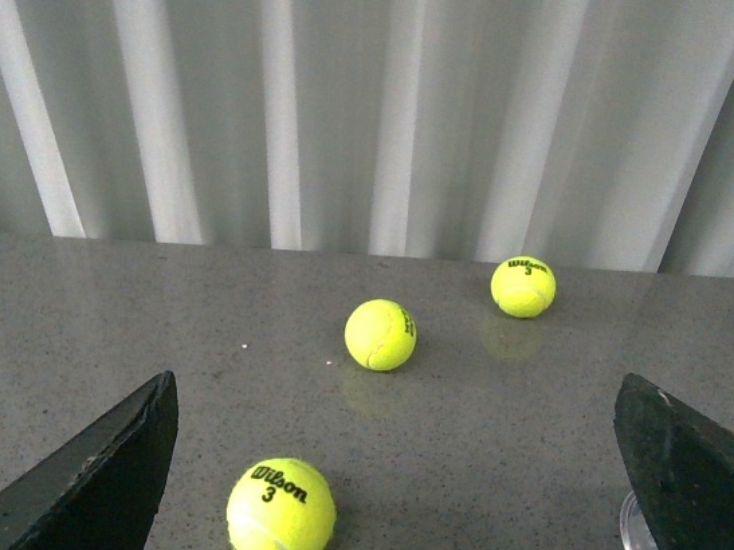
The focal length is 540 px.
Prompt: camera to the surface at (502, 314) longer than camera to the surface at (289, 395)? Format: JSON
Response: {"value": true}

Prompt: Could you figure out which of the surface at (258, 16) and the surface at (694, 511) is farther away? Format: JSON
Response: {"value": "surface at (258, 16)"}

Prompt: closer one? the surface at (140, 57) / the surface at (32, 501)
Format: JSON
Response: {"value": "surface at (32, 501)"}

